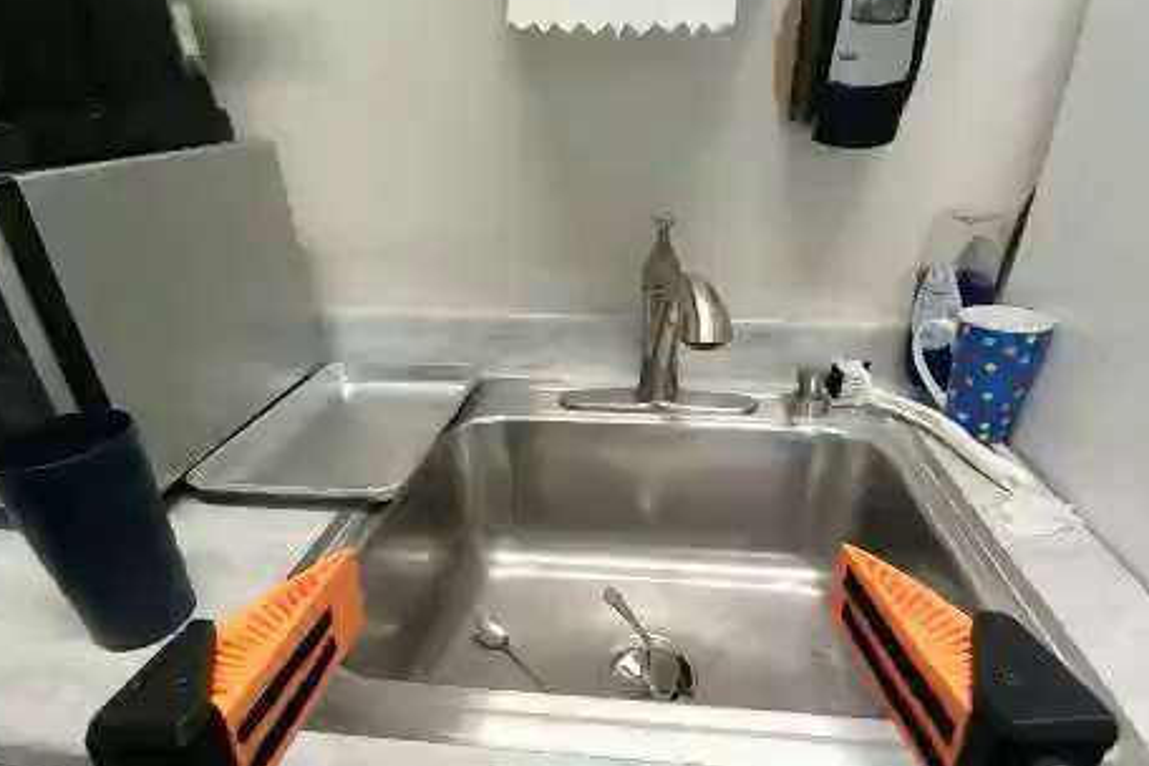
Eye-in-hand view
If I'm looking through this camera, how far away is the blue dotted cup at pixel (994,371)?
Around 650 mm.
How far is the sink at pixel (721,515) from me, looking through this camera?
Roughly 790 mm.
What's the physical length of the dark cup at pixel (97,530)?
I'd guess 182 mm.
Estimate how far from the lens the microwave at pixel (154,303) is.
556 mm or so.
